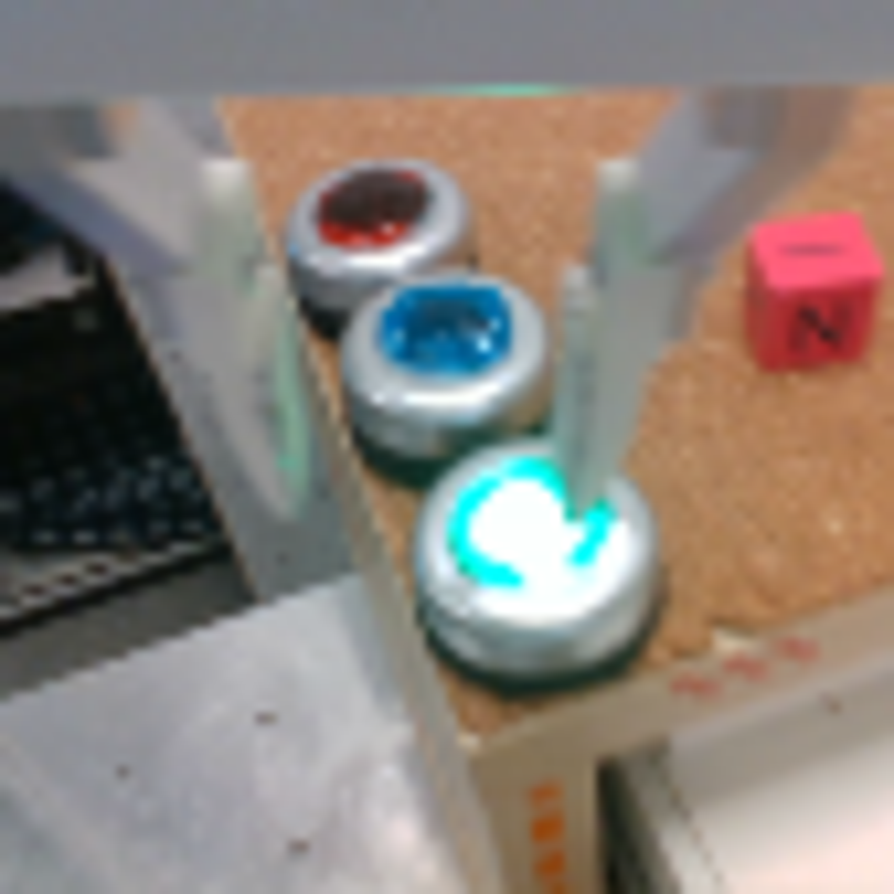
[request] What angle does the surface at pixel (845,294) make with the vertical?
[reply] 2°.
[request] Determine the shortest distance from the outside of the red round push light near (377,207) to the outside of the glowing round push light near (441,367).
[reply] 26 millimetres.
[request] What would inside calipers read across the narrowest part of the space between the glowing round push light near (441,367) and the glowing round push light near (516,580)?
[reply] 16 millimetres.
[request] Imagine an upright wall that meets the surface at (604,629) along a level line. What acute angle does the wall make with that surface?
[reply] 15°.
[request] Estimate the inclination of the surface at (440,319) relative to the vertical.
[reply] 81°.
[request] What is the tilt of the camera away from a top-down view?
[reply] 42°.
